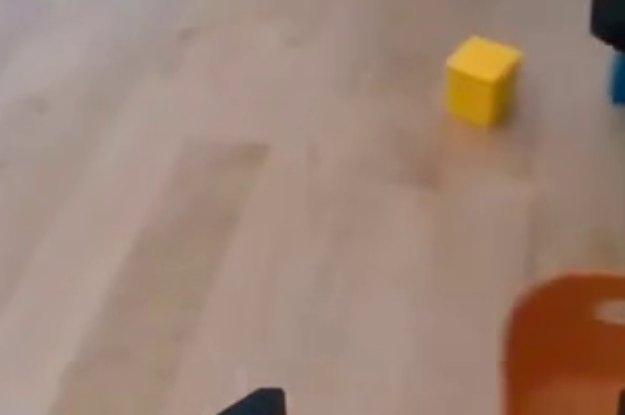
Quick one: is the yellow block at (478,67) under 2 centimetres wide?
No.
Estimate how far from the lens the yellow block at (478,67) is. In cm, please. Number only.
35.2
